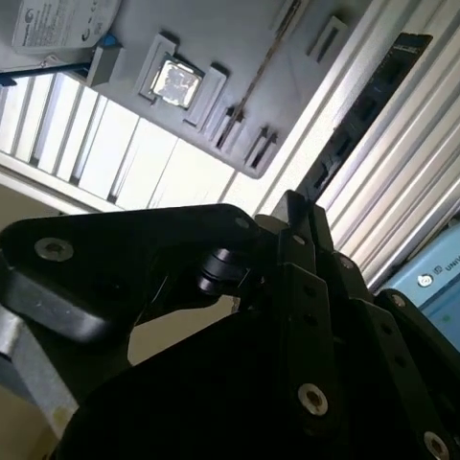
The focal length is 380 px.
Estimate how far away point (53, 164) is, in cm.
37.2
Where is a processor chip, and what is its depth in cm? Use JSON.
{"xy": [175, 85], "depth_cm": 32.5}
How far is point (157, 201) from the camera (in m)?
0.395
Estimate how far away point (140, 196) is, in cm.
39.1
